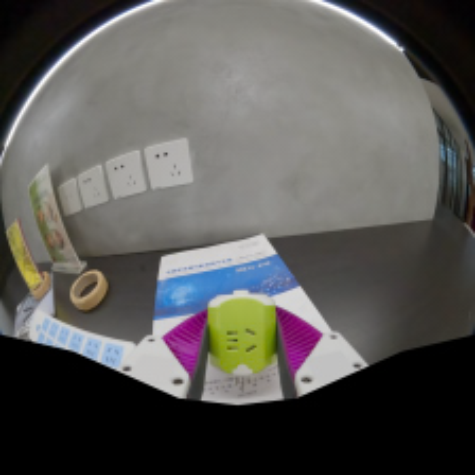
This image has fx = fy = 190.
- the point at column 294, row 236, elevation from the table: 0.0in
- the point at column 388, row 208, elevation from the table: 1.9in
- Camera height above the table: 8.7in
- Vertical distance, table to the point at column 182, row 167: 6.9in
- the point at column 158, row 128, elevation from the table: 10.3in
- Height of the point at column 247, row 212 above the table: 2.6in
